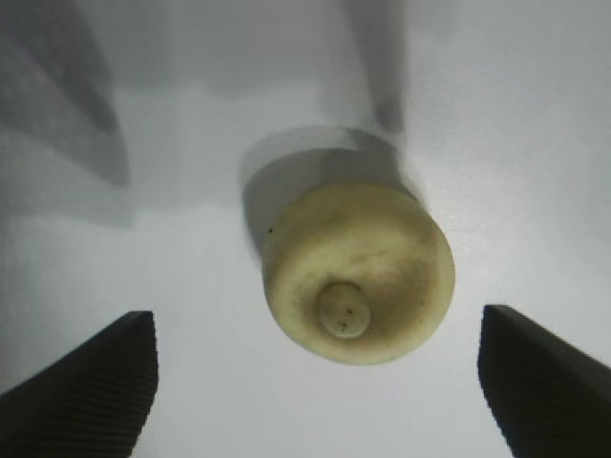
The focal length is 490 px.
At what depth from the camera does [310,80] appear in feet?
0.506

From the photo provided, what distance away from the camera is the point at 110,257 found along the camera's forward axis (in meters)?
0.187

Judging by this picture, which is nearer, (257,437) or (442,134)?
(442,134)

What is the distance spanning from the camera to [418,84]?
0.153 meters

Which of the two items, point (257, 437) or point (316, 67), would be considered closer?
point (316, 67)

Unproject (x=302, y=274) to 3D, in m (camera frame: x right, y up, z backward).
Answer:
(-0.001, -0.018, -0.144)

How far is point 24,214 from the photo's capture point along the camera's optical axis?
181 mm

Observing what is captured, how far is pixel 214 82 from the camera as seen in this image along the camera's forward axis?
0.513 feet

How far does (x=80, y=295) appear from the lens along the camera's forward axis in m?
0.195

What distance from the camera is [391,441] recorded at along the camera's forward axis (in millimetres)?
220

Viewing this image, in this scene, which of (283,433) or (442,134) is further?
(283,433)

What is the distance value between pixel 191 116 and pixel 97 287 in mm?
81

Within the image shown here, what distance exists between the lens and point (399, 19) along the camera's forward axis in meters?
0.146

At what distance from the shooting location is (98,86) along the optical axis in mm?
161

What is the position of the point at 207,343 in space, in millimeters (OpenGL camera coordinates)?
(-40, -52, -199)

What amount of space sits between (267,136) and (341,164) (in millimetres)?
26

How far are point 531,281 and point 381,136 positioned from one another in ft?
0.264

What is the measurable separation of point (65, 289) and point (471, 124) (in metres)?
0.163

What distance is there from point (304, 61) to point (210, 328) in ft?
0.359

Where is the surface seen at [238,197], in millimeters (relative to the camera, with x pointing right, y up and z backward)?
(-24, 6, -171)

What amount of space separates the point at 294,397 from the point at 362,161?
10.9 cm
